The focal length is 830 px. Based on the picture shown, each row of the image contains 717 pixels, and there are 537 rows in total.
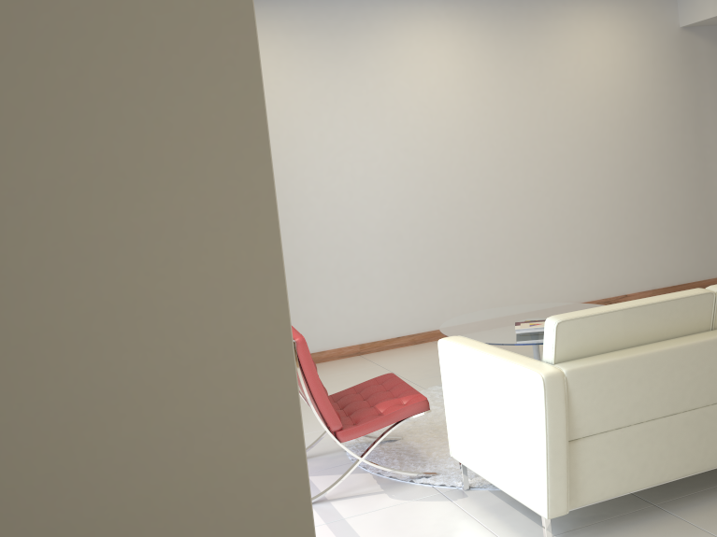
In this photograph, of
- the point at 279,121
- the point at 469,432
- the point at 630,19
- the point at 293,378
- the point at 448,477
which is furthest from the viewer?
the point at 630,19

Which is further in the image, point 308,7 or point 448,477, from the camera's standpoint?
point 308,7

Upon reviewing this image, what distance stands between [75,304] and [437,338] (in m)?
6.66

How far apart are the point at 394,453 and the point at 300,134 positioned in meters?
3.36

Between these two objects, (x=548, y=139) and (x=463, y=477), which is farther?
(x=548, y=139)

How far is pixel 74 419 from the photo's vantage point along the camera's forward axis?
1.11 meters

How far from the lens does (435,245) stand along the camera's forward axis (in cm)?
760

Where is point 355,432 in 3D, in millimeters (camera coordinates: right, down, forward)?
(-11, 804, 4150)

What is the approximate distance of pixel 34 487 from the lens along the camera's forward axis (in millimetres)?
1106

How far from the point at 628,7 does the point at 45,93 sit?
808 cm

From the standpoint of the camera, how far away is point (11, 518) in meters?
1.10

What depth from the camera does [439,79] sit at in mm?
7510

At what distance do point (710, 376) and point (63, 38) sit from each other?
3.03 metres

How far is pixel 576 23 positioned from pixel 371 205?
2.81 m

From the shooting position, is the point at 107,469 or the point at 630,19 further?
the point at 630,19

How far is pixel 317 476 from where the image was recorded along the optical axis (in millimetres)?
4504

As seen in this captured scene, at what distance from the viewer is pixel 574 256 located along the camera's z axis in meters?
8.08

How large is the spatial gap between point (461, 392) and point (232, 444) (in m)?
2.74

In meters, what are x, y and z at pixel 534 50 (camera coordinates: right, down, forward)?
(1.70, -2.10, 7.80)

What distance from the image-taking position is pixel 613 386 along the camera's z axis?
3215mm

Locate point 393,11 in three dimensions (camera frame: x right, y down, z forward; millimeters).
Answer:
(310, -2323, 7325)

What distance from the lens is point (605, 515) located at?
11.7 ft

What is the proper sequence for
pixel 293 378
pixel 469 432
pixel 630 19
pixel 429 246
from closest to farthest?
pixel 293 378 → pixel 469 432 → pixel 429 246 → pixel 630 19
